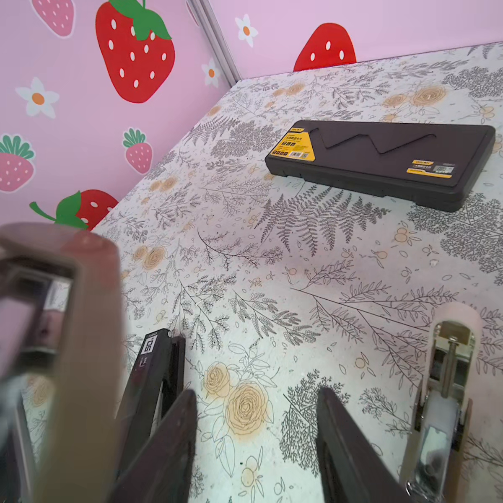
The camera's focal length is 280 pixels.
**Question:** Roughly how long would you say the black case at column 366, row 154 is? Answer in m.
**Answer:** It's 0.246 m long.

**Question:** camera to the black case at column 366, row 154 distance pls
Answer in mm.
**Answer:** It's 320 mm away.

